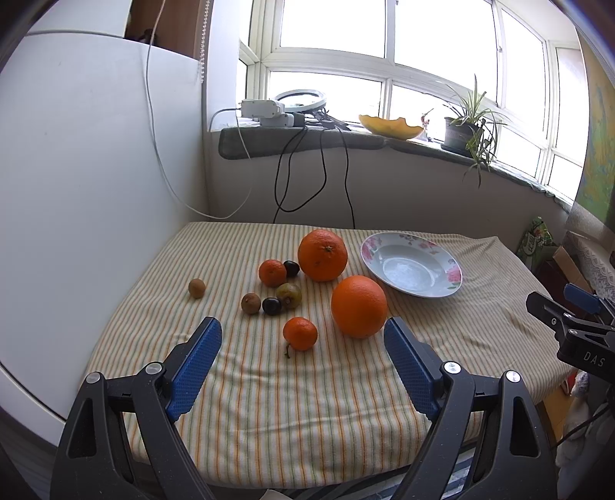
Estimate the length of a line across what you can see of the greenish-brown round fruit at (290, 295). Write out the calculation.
Real span ≈ 3.3 cm
Endpoints: (282, 284), (297, 306)
Apparent span = √((297 - 282)² + (306 - 284)²) = 27 px
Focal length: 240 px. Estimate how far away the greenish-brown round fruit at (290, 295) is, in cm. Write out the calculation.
Depth = focal length × real span / apparent span = 240 × 3.3 / 27 = 29.3 cm
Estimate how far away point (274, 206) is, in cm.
61.7
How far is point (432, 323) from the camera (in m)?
0.278
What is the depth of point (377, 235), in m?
0.413
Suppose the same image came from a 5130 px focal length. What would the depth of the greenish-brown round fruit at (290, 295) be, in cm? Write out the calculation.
Depth = focal length × real span / apparent span = 5130 × 3.3 / 27 = 627.0 cm
